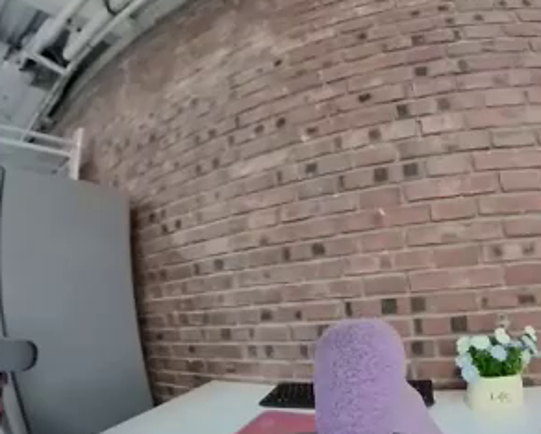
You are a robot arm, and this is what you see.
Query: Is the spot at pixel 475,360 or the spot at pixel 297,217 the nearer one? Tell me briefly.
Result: The spot at pixel 475,360, I think.
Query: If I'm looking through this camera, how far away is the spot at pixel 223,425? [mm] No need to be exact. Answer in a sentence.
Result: The camera is 553 mm from the spot at pixel 223,425.
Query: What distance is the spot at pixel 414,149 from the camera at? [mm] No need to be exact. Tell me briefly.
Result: Depth: 682 mm.
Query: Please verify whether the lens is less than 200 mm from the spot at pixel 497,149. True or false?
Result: False.
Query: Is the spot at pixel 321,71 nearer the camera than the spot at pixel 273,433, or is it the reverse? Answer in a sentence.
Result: The spot at pixel 273,433 is closer to the camera.
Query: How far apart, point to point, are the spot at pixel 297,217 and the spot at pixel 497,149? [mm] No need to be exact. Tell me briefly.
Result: Somewhere around 575 mm.
